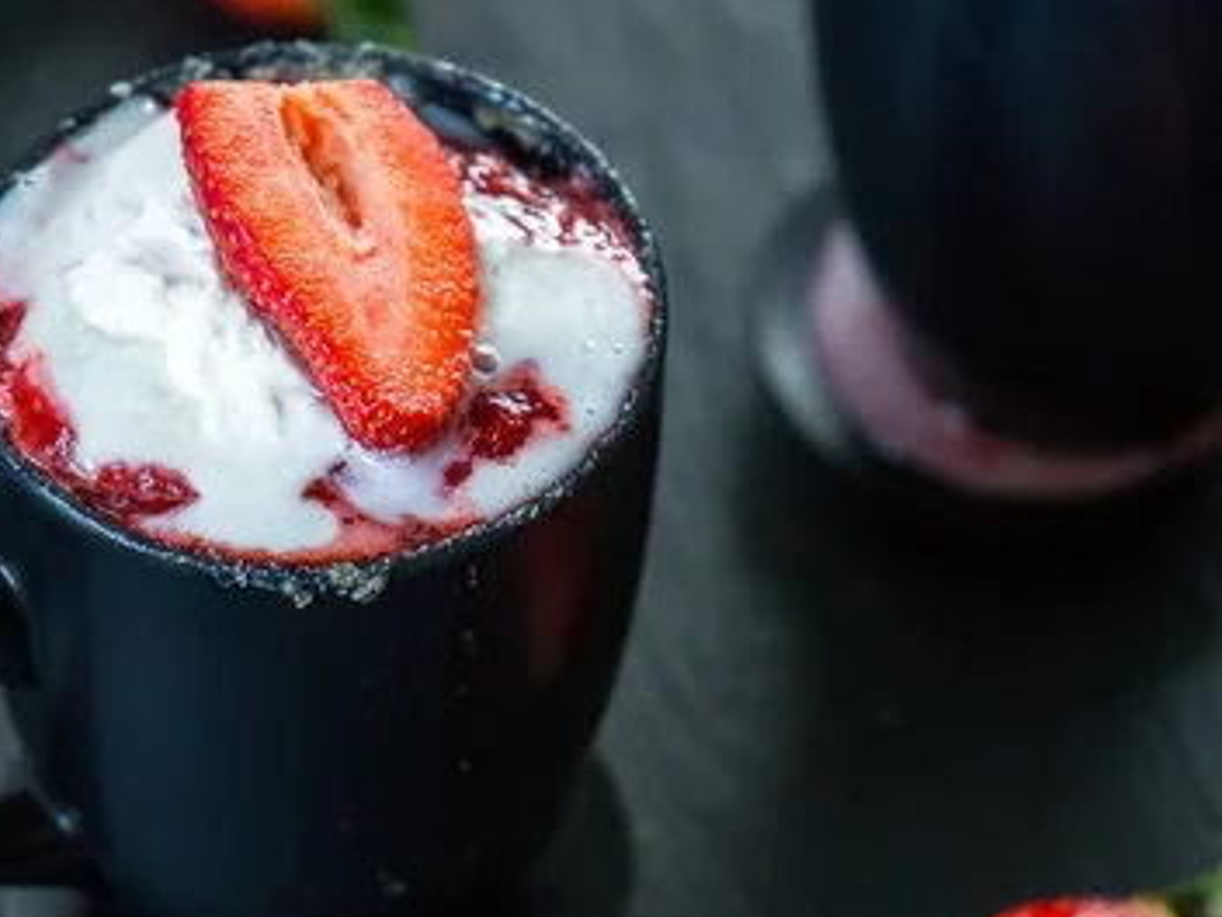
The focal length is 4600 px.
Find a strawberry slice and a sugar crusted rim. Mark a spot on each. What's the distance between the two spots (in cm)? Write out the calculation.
Strawberry slice: pixel (341, 241), depth ≈ 51.7 cm
Sugar crusted rim: pixel (439, 112), depth ≈ 55.0 cm
Offset across the image ≈ 2.0 cm
Depth offset = 55.0 − 51.7 = 3.3 cm
Total distance = √(offset across the image² + depth offset²) = √(2.0² + 3.3²) = 3.9 cm
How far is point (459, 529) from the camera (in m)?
0.504
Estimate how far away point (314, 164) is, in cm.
52.8
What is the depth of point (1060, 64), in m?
0.575
